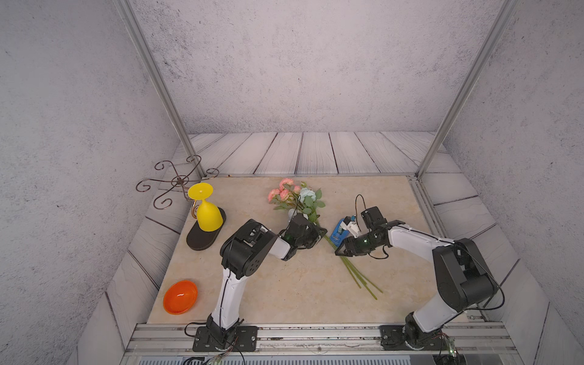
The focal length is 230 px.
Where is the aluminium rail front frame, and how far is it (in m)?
(277, 344), 0.738 m
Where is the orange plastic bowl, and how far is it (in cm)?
(181, 297), 81.5 cm
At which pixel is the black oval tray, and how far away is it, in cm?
(191, 234), 99.2 cm
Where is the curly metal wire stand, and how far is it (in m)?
(182, 181), 0.783 m
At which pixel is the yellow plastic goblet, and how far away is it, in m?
(209, 218), 0.781 m
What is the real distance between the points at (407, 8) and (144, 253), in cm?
120.0
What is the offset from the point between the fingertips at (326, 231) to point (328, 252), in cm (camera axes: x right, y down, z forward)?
0.3, 7.9, -4.7
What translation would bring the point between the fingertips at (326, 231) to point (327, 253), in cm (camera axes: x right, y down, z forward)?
-0.3, 8.5, -4.8
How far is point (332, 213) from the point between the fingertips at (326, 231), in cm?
11.4
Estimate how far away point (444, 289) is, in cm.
48.9
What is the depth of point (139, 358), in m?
0.718
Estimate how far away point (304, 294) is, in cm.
84.3
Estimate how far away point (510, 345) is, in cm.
73.6
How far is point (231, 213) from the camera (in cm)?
108.6
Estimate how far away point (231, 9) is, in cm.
73.6
